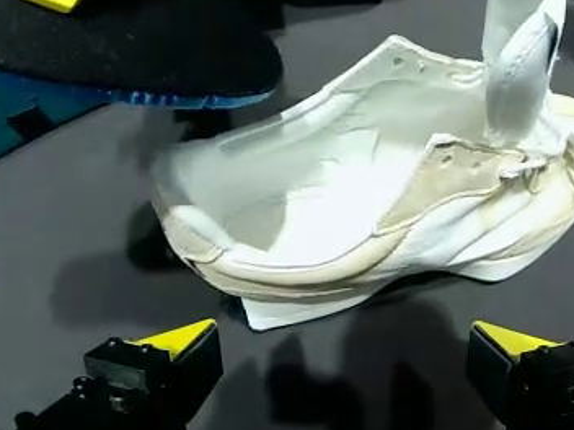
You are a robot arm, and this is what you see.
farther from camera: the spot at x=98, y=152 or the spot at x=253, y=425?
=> The spot at x=98, y=152.
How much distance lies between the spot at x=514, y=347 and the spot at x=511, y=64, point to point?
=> ~8.5 cm.
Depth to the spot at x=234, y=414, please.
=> ~19.0 cm.
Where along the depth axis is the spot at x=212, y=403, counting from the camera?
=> ~19.6 cm.
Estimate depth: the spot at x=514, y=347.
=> ~7.5 cm.
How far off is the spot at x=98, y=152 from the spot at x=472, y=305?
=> ~34.9 cm.
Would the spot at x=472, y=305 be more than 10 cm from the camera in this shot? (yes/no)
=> Yes.
